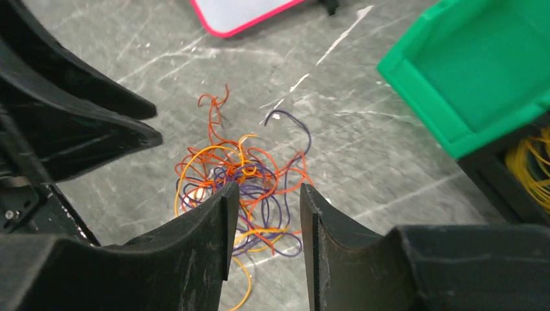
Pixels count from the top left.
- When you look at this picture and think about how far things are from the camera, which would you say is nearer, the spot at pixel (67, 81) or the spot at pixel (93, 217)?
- the spot at pixel (67, 81)
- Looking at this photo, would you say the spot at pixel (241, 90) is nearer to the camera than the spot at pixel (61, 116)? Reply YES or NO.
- NO
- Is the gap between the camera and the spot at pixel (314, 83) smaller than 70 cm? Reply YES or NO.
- YES
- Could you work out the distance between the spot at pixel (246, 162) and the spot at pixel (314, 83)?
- 12.1 cm
